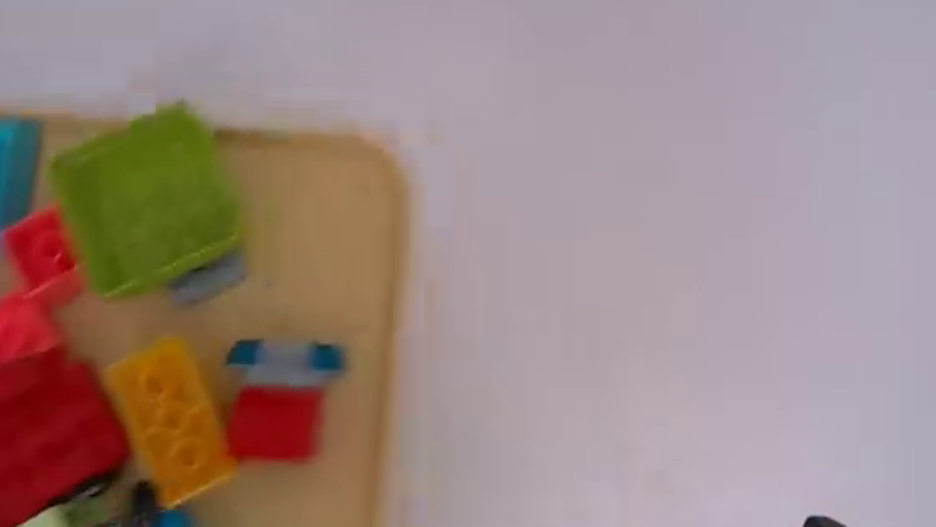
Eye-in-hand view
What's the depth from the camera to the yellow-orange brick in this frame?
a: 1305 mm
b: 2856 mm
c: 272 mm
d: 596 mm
c
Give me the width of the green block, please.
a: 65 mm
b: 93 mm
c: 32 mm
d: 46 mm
a
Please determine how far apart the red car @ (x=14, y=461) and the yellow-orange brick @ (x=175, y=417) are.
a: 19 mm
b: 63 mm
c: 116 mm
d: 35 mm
b
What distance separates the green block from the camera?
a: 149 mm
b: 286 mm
b
